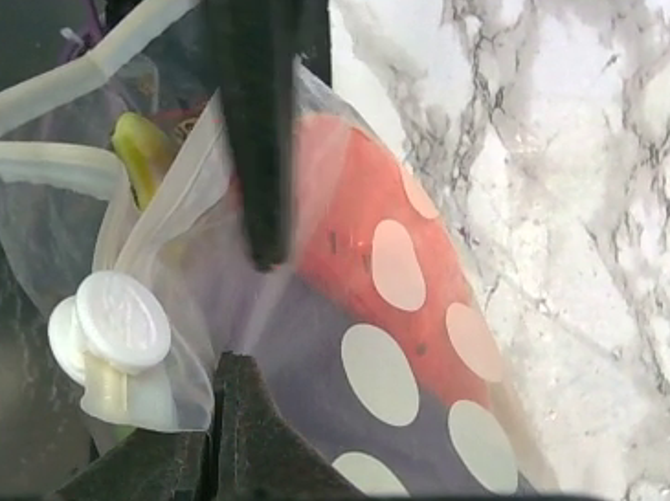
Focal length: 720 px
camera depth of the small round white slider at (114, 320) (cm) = 10
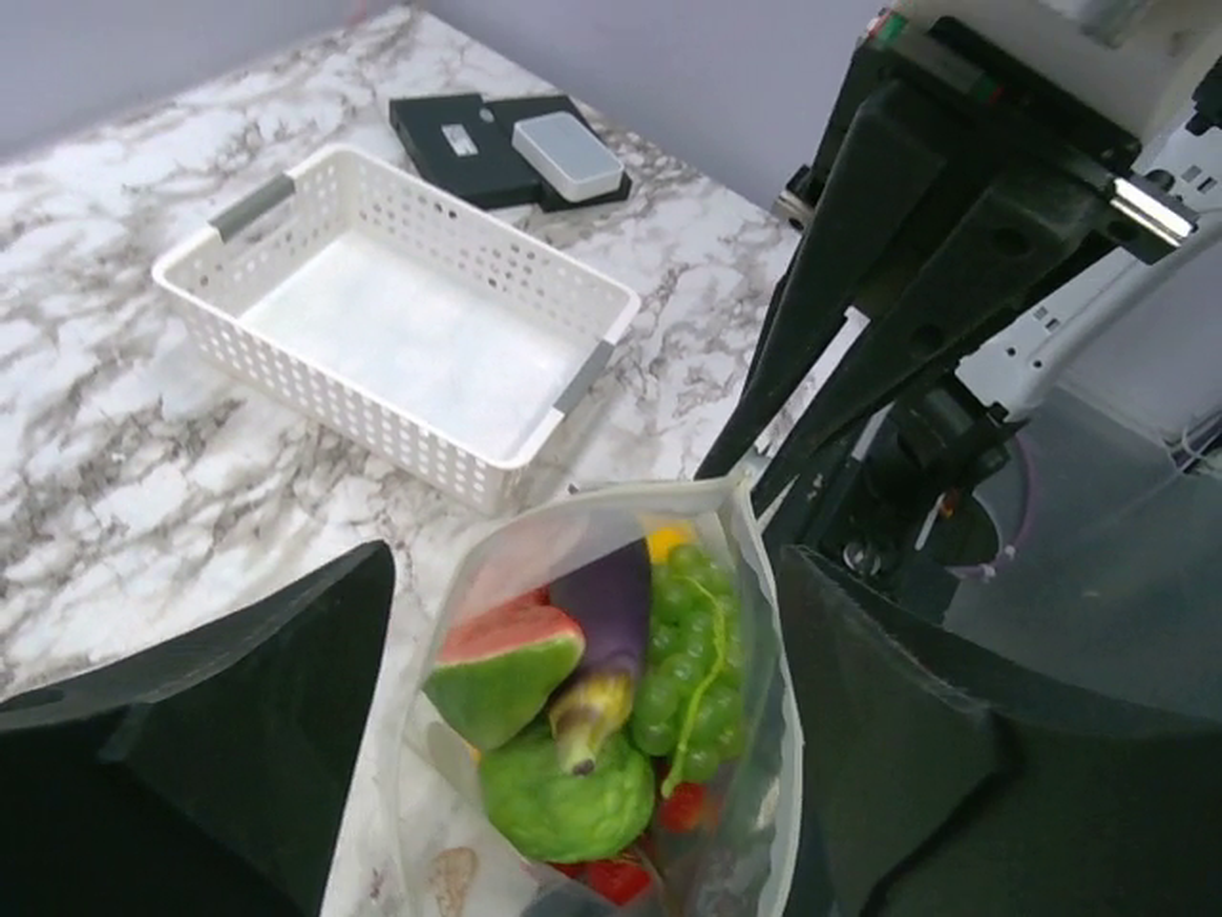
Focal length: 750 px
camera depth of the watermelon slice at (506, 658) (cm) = 25
